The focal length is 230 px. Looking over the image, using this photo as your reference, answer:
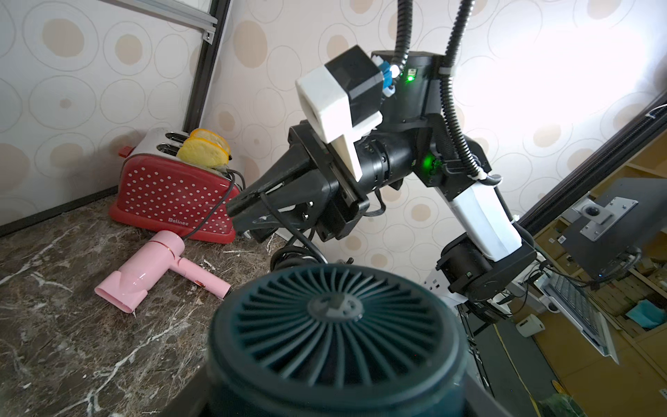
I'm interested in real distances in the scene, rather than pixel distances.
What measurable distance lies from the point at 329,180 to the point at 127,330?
19.08 inches

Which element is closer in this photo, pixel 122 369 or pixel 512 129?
pixel 122 369

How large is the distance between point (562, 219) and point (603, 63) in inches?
13.83

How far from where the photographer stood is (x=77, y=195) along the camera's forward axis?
56.1 centimetres

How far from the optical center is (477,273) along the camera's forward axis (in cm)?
38.2

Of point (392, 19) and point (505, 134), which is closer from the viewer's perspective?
point (392, 19)

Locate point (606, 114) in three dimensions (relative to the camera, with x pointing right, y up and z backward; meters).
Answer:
(0.654, 0.209, -0.553)

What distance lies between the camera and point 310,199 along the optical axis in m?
0.20

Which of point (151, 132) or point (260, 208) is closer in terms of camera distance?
point (260, 208)

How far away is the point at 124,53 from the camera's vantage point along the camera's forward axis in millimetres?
491

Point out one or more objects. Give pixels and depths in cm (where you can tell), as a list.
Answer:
- red toaster (173, 202): 54.5 cm
- pink hair dryer (144, 275): 45.2 cm
- cord (296, 233)

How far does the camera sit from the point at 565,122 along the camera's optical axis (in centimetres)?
57.4

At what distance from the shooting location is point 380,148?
24.6 centimetres

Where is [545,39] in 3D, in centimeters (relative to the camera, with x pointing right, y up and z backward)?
(48.4, 35.6, -52.4)

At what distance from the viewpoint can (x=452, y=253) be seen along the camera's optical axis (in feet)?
1.39

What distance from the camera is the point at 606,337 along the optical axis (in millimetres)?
601

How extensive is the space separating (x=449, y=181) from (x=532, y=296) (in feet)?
2.40

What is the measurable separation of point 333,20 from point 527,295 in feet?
3.09
